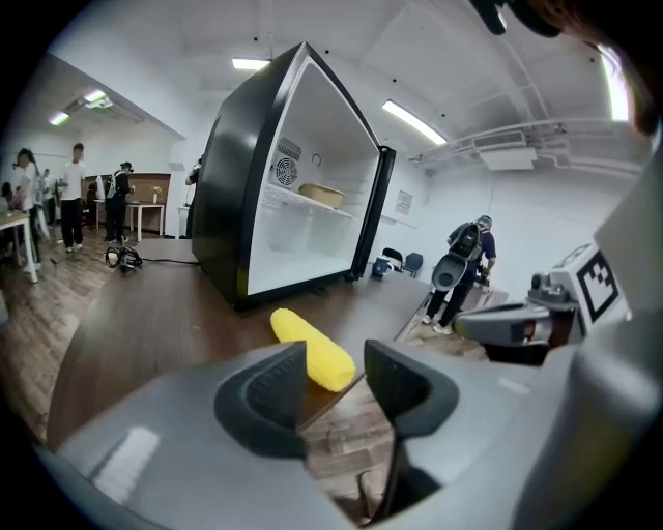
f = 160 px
**Question:** Looking at this photo, what's the depth of pixel (354,306) in centimeters?
**Answer:** 39.5 cm

**Question:** Is pixel (196,218) located more distant from the camera compared to pixel (359,284)? Answer yes or no.
**Answer:** No

**Question:** Measure how far pixel (436,221) and pixel (359,284) are from each other. (Unit: centimeters)
**Answer:** 452.7 cm

**Question:** how far away is pixel (280,303) from the camera in this shot
(Unit: centimeters)
**Answer:** 32.2 cm

**Question:** How far into the scene is pixel (476,205), counting from the camera in centimeters?
**Answer:** 291.7 cm

**Question:** How long would a straight line from pixel (196,218) to pixel (367,126) be in centimeters?
**Answer:** 55.2 cm

**Question:** does pixel (436,221) exceed 730 cm in distance from the camera
Answer yes or no.
**Answer:** No

